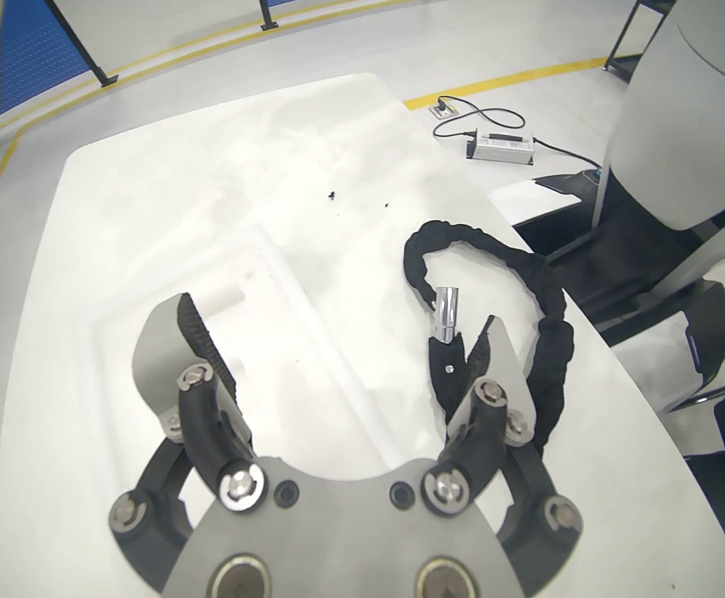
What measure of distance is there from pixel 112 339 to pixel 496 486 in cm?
38.0

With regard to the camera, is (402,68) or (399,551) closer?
(399,551)

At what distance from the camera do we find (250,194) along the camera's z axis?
369mm

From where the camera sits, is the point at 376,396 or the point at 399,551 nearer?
the point at 399,551

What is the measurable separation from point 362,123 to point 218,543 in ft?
1.702

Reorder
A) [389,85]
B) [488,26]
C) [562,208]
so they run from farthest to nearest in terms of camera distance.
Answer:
[488,26], [389,85], [562,208]

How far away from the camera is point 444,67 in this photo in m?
1.630

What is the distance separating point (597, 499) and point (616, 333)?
1.697ft

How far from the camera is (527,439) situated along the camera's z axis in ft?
0.252

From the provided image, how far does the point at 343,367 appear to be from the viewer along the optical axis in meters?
0.246

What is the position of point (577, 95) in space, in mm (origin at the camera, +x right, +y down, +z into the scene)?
(1327, -1200, 1425)

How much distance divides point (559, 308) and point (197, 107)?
2.222 metres

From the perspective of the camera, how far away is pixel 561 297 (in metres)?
0.244

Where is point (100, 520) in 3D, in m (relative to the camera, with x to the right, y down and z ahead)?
(-0.197, 0.173, 0.194)

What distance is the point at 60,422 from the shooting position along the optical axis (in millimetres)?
233

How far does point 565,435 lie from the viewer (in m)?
0.214

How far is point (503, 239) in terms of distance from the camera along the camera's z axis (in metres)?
0.309

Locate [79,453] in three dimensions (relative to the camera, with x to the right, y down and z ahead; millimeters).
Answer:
(-237, 132, 219)

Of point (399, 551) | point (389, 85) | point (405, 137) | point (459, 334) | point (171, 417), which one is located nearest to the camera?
point (399, 551)

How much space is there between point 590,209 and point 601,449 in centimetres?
63.7

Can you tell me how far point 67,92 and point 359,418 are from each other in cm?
351.8

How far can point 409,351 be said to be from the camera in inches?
10.05

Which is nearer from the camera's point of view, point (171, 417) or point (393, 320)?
point (171, 417)
